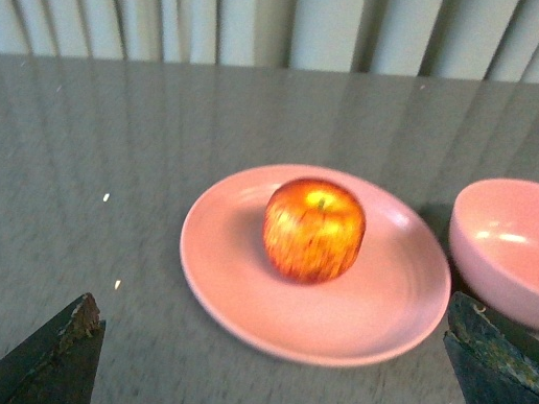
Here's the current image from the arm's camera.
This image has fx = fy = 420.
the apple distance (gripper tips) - 0.168 meters
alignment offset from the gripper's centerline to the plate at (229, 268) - Left: 0.008 meters; down: 0.124 meters
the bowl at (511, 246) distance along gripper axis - 0.205 meters
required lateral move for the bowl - Right
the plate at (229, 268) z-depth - 0.313 meters
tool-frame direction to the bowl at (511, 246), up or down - Down
